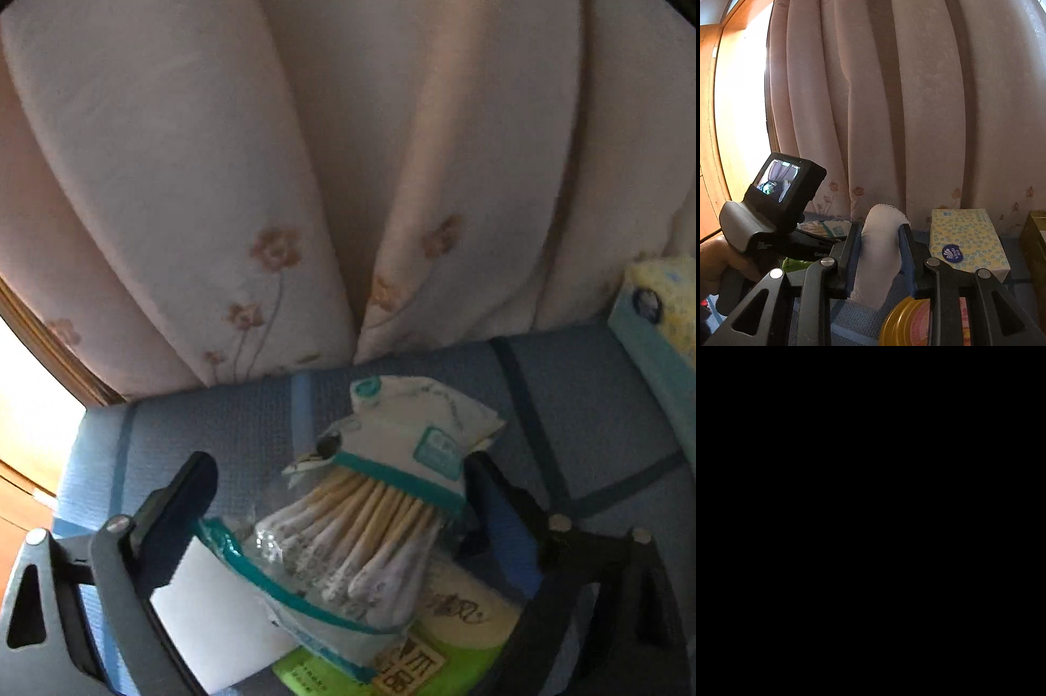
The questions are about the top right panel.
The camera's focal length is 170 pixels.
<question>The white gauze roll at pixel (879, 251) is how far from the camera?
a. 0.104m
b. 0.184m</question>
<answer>a. 0.104m</answer>
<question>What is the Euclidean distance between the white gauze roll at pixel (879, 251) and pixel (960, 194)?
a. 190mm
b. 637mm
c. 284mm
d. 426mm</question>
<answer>a. 190mm</answer>
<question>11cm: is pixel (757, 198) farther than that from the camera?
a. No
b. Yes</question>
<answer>b. Yes</answer>
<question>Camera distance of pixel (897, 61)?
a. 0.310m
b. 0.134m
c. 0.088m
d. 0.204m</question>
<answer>d. 0.204m</answer>
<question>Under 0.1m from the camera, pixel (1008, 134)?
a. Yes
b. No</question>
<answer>b. No</answer>
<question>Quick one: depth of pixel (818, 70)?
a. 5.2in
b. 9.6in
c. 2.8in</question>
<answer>b. 9.6in</answer>
